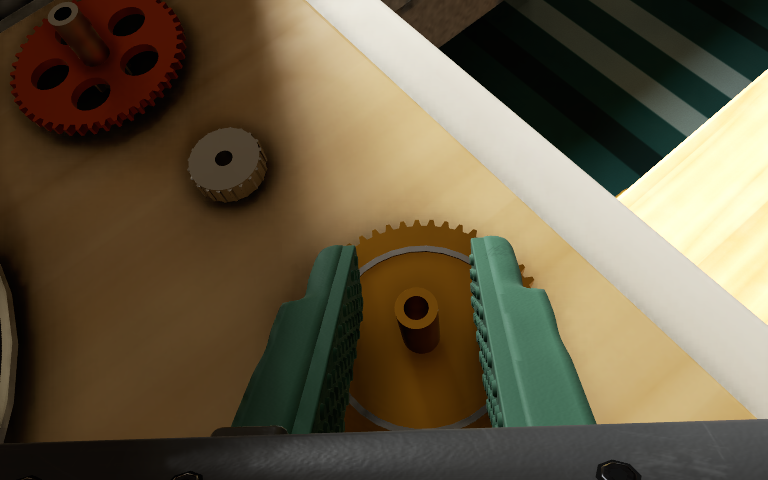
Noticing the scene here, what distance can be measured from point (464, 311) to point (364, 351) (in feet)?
0.114

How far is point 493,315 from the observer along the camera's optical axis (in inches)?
4.81

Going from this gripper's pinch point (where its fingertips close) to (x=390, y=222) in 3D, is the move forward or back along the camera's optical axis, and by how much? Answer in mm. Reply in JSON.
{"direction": "forward", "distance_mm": 53}

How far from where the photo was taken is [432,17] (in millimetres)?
1037

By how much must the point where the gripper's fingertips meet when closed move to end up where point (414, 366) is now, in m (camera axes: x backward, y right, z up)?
(-0.022, 0.001, -0.031)

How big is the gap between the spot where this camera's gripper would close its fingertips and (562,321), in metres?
0.062

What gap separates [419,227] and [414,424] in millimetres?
66

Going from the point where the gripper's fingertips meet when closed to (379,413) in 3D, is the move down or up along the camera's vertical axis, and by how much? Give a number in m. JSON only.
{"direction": "down", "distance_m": 0.044}

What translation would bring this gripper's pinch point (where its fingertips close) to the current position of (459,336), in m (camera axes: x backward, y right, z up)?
(-0.025, 0.015, -0.022)

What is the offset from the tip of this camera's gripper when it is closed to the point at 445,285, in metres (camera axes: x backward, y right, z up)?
(-0.032, 0.012, -0.006)

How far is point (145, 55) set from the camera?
0.862ft

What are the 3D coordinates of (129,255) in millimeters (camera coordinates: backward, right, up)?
(-222, -96, -6)

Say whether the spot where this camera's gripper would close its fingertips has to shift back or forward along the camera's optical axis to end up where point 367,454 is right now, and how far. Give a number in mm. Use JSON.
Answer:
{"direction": "back", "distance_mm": 91}

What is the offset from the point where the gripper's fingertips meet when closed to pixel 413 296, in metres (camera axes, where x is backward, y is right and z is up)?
(-0.002, 0.000, -0.007)

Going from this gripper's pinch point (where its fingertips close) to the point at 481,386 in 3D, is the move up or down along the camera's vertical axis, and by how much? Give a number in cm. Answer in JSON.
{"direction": "down", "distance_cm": 3.6}

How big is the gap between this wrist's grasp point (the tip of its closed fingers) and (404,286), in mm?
34

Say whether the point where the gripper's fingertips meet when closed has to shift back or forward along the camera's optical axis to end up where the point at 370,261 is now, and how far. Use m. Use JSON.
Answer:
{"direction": "forward", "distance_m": 0.038}

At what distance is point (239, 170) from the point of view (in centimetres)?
21.7

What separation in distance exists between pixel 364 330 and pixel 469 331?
1.33 inches

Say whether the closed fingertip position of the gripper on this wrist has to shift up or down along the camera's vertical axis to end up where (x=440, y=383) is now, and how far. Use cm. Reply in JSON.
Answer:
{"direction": "down", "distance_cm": 3.5}
